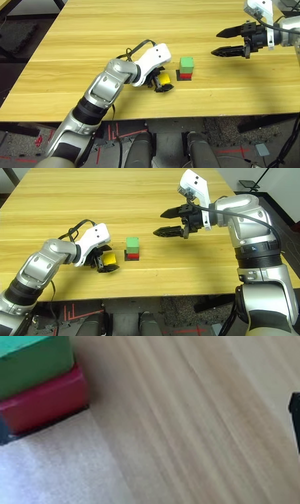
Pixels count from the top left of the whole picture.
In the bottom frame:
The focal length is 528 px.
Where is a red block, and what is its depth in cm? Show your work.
Pixel: (44, 398)
Opposite edges: (5, 424), (86, 382)
Size in pixels = sqrt((86 - 5)^2 + (424 - 382)^2) = 91 px
True size: about 4.2 cm
Depth = focal length * true size / size in pixels = 528 * 4.2 / 91 = 24.4 cm
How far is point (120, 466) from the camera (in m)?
0.255
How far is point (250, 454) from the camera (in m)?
0.255
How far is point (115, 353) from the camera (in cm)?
27.7
